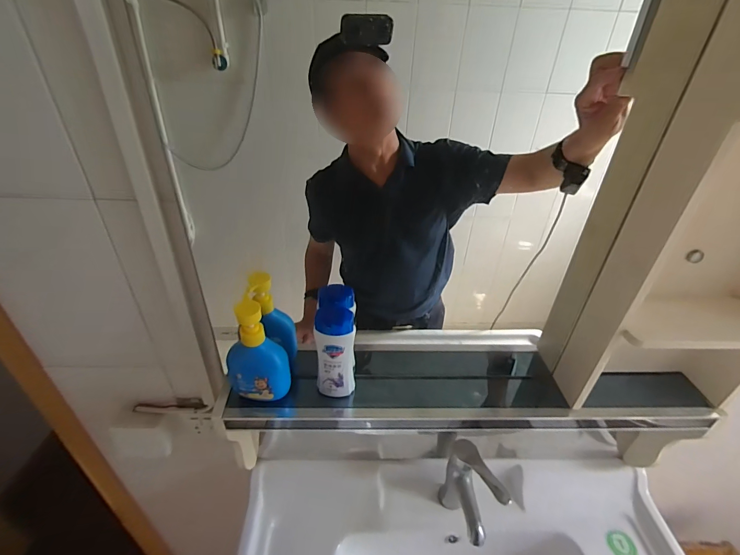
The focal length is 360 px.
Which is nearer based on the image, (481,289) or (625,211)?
(625,211)

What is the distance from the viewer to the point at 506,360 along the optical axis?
0.95 meters

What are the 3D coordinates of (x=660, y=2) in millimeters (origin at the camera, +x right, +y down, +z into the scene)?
(328, -310, 413)

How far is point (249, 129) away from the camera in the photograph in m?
1.58

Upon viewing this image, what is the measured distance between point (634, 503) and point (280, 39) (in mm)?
1758

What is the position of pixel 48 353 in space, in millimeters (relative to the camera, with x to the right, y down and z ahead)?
(-981, 232, 1113)

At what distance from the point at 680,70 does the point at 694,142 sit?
8.0cm

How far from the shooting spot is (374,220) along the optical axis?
3.171ft

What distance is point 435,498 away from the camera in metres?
0.74

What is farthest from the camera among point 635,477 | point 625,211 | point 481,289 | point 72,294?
point 481,289

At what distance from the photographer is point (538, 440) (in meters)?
0.77

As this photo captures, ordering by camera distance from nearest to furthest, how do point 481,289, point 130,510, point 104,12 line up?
1. point 104,12
2. point 130,510
3. point 481,289

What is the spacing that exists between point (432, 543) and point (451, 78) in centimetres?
161.2

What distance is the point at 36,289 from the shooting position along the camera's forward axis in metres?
0.94

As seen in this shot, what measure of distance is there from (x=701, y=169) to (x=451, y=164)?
59.4 centimetres

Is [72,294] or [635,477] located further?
[72,294]

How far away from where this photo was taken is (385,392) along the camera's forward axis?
5.455 ft

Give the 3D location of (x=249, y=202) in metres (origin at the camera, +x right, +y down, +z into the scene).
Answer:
(-0.566, -0.352, 1.715)

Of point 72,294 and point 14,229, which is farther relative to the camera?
point 72,294

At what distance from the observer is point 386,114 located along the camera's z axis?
821 mm

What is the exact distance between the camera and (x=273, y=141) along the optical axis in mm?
1631

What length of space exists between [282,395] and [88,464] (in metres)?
0.55

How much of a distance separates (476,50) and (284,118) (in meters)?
0.87
